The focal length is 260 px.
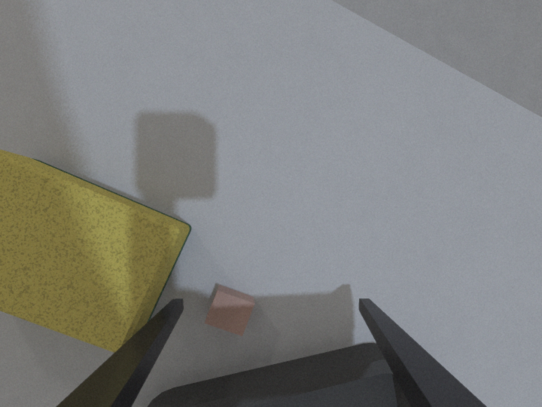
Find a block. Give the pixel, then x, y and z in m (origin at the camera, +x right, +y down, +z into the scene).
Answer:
[230, 310], at (-0.022, 0.060, 0.145)

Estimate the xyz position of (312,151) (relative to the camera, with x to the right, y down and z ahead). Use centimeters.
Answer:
(2.7, -3.3, 16.8)

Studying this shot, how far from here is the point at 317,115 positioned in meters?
0.170

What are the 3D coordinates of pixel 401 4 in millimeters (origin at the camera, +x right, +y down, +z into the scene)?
(491, -749, 984)

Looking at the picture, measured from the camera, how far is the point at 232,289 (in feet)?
0.519

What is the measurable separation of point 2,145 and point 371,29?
23.6 cm

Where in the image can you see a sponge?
[80,253]

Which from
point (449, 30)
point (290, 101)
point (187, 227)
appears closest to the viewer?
point (187, 227)

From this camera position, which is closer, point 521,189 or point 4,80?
point 4,80

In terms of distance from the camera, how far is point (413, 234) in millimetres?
175

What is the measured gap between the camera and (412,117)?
0.178 m

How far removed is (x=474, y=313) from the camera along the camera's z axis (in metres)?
0.177

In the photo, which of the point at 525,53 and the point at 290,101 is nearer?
the point at 290,101

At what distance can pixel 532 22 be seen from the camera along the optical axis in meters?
1.053

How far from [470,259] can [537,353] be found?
8.2cm

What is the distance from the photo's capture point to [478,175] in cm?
18.3

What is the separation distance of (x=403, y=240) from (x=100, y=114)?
0.204 m

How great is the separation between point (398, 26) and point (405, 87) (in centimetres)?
106.2

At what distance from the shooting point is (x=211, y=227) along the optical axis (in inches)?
6.23
